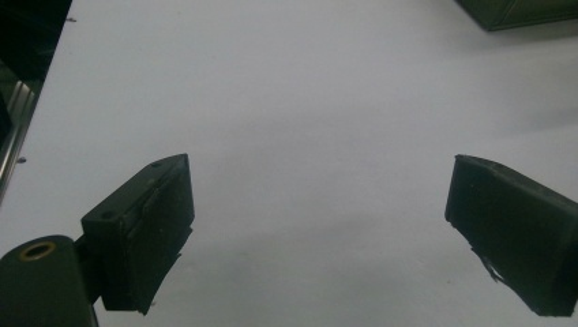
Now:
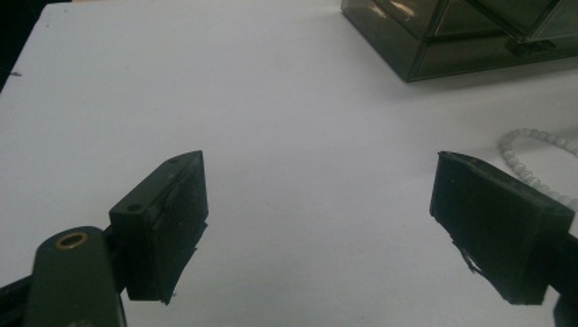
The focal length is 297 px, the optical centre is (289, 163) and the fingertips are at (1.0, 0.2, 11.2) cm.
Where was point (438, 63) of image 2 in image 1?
[530, 8]
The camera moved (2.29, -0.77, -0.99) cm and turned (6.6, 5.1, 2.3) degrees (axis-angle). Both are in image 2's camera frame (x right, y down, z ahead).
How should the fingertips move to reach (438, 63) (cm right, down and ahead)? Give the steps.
In image 1: (530, 8)
Lens distortion: small
Without the rotation = (530, 8) rotated by (-6.6, -5.1, -2.3) degrees = (474, 49)
Disparity in x = 474 - 438 = 36 px
Pixels from centre = 474 - 289 = 185 px
Depth = (focal length · move right - pixels from centre · move ahead) / disparity = (297 · 2.29 - 185 · (-0.99)) / 36 = (680.13 - (-183.15)) / 36 = 863.28 / 36 = 24.0 cm
Right of the camera ≈ 12.2 cm
Down from the camera ≈ -8.2 cm
From the fingertips = (right, down, depth) - fingertips = (12.2, -8.2, 24.0) - (1.0, 0.2, 11.2) = (11.2, -8.4, 12.8) cm
Would the fingertips close on that exact spot? no
